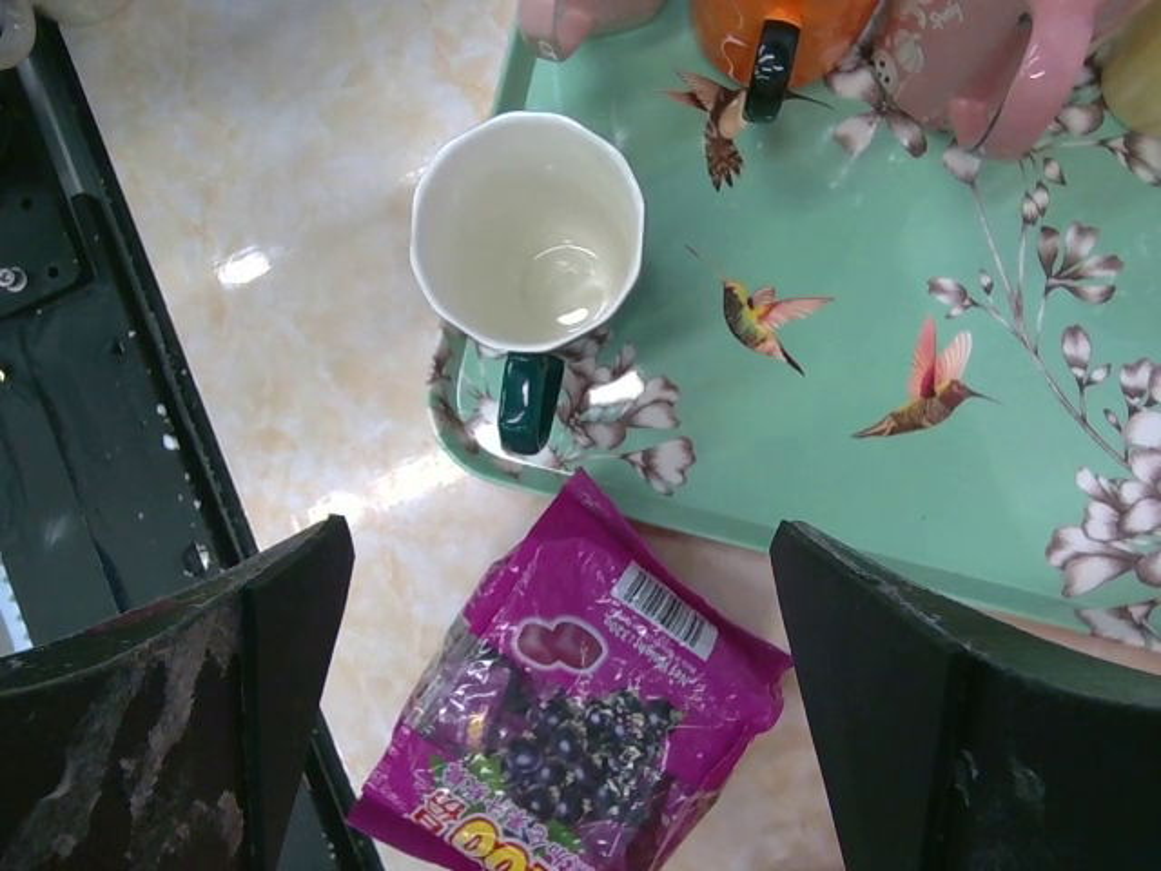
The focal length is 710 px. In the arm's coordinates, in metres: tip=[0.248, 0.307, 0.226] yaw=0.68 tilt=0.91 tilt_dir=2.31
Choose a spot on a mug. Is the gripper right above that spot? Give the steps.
Mug: at (530, 207)
Going straight down, the gripper lands at: (593, 500)
Error right in the picture: about -0.026 m
Error up in the picture: about 0.122 m
Picture right, in the arm's axes = (cos(yaw), sin(yaw)) = (cos(0.68), sin(0.68)) = (0.778, 0.629)
Picture up, in the arm's axes = (-sin(yaw), cos(yaw)) = (-0.629, 0.778)
Move = error right * picture right + error up * picture up = -0.026 * (0.778, 0.629) + 0.122 * (-0.629, 0.778) = (-0.097, 0.079) m
New position = tip + move = (0.248, 0.307) + (-0.097, 0.079) = (0.151, 0.386) m
Distance to move = sqrt((-0.097)^2 + 0.079^2) = 0.125 m
Lined up (within 0.02 m)? 0.125 >= 0.02, so no
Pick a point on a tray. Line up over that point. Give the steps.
Tray: at (1018, 507)
Going straight down, the gripper lands at: (593, 500)
Error right in the picture: about 0.202 m
Error up in the picture: about -0.003 m
Picture right, in the arm's axes = (cos(yaw), sin(yaw)) = (cos(0.68), sin(0.68)) = (0.778, 0.629)
Picture up, in the arm's axes = (-sin(yaw), cos(yaw)) = (-0.629, 0.778)
Move = error right * picture right + error up * picture up = 0.202 * (0.778, 0.629) + (-0.003) * (-0.629, 0.778) = (0.159, 0.125) m
New position = tip + move = (0.248, 0.307) + (0.159, 0.125) = (0.407, 0.432) m
Distance to move = sqrt(0.159^2 + 0.125^2) = 0.202 m
Lined up before moving (within 0.02 m)? 0.202 >= 0.02, so no
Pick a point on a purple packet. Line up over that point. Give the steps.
Purple packet: at (586, 708)
Going straight down, the gripper lands at: (593, 500)
Error right in the picture: about -0.002 m
Error up in the picture: about -0.085 m
Picture right, in the arm's axes = (cos(yaw), sin(yaw)) = (cos(0.68), sin(0.68)) = (0.778, 0.629)
Picture up, in the arm's axes = (-sin(yaw), cos(yaw)) = (-0.629, 0.778)
Move = error right * picture right + error up * picture up = -0.002 * (0.778, 0.629) + (-0.085) * (-0.629, 0.778) = (0.052, -0.067) m
New position = tip + move = (0.248, 0.307) + (0.052, -0.067) = (0.300, 0.240) m
Distance to move = sqrt(0.052^2 + (-0.067)^2) = 0.085 m
Lined up before moving (within 0.02 m)? 0.085 >= 0.02, so no
